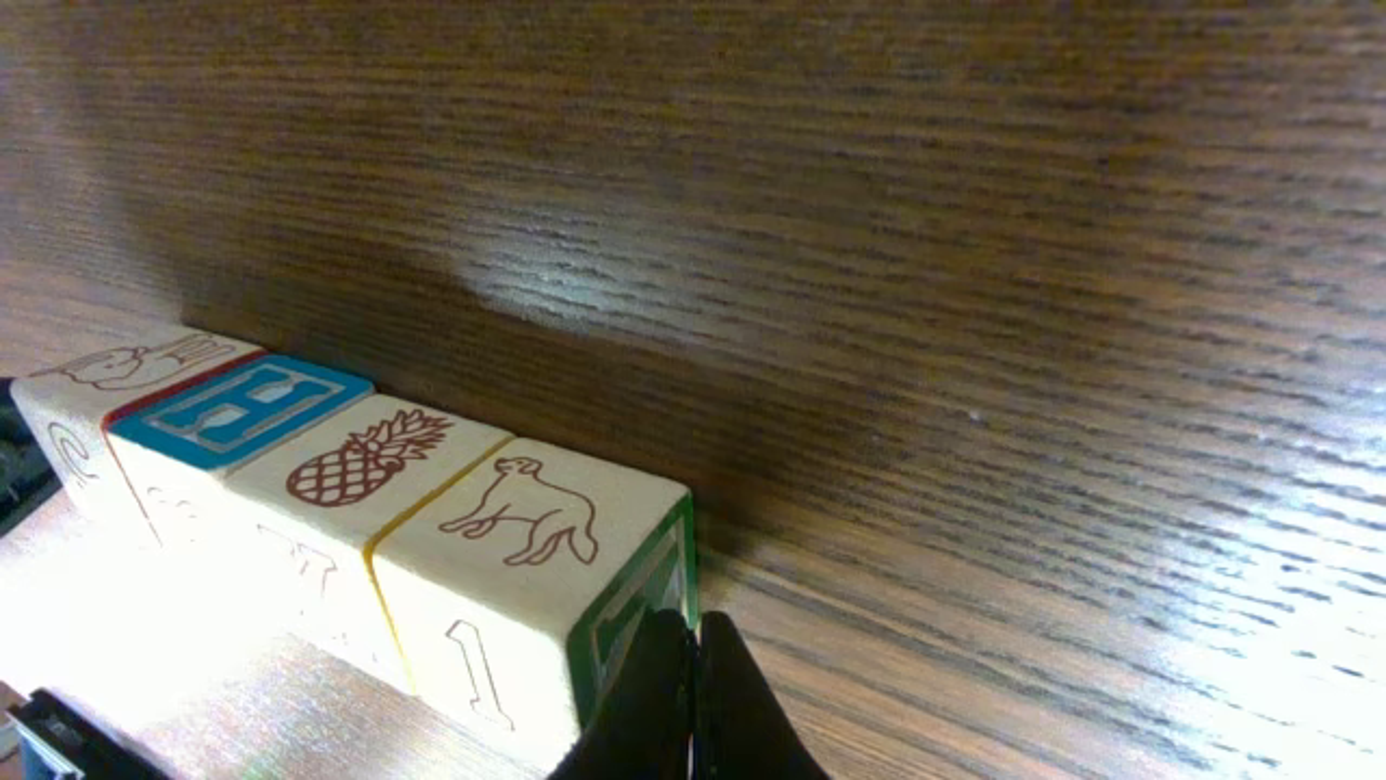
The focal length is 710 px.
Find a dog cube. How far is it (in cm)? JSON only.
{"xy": [527, 570], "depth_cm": 8.2}
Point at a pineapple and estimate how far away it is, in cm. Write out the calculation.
Location: (343, 475)
Opposite edges: (301, 500), (438, 417)
Span in the image = √((438 - 301)² + (500 - 417)²) = 160 px
True span ≈ 2.3 cm
Depth = focal length × true span / span in the image = 710 × 2.3 / 160 = 10.2 cm
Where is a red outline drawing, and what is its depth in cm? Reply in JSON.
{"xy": [522, 499], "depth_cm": 9.3}
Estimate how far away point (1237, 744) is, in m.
0.075
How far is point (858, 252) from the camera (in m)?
0.071
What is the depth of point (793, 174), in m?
0.070
